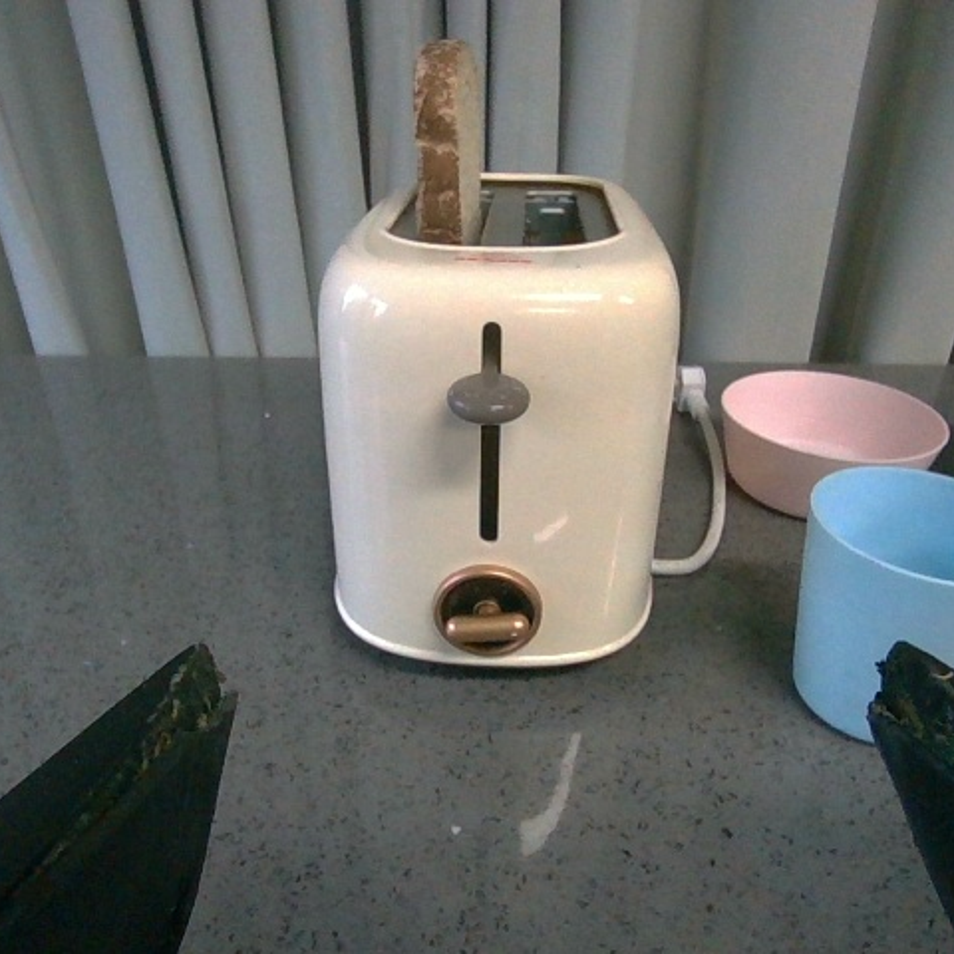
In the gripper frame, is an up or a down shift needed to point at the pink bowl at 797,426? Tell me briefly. Go down.
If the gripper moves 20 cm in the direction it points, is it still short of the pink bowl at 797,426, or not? Yep
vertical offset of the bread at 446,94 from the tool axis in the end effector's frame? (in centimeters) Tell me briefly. It's 5.0 cm up.
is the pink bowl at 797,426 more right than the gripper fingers Yep
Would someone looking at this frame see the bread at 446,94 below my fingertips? Nope.
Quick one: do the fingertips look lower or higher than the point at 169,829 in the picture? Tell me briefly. The fingertips are higher in the picture.
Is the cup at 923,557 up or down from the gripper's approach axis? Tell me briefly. It's down in the gripper's frame.
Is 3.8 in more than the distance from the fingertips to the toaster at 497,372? Nope
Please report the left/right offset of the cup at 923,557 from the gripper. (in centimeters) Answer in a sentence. The TCP must translate sideways to align with the cup at 923,557, by 16.6 cm to the right.
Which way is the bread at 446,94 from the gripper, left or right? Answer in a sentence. The side of the gripper that the bread at 446,94 is on is the left.
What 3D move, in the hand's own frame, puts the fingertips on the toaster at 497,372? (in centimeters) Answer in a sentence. Move 0.2 cm to the right, 2.1 cm down and 14.9 cm forward.
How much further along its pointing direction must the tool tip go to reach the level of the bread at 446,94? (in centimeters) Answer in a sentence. Depth-wise, along the approach, the bread at 446,94 lies in front of the fingers by 24.7 cm.
